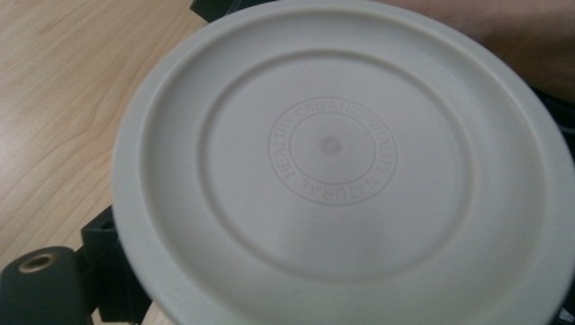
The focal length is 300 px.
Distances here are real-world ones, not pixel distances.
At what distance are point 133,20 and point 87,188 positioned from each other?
0.162m

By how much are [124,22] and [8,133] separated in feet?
0.411

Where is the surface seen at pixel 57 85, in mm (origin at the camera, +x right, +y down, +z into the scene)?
(-165, -55, 210)

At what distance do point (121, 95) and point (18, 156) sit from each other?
70 mm

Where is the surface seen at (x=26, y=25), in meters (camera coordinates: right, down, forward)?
(-0.224, -0.118, 0.251)

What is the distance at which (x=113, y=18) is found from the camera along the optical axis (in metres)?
0.253

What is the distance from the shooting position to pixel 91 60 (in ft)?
0.735

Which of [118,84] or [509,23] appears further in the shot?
[118,84]

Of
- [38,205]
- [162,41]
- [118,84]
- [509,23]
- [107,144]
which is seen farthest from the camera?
[162,41]

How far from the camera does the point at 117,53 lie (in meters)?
0.227

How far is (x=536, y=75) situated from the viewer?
0.148 metres

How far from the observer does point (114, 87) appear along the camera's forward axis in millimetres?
207

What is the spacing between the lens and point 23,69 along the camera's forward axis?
220 millimetres

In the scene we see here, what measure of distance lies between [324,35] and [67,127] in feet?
0.603

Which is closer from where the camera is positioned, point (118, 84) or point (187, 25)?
point (118, 84)

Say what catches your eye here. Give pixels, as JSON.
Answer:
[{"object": "lid", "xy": [339, 163]}]

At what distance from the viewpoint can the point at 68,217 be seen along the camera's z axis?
0.511 ft

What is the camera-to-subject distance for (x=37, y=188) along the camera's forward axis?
16.5cm
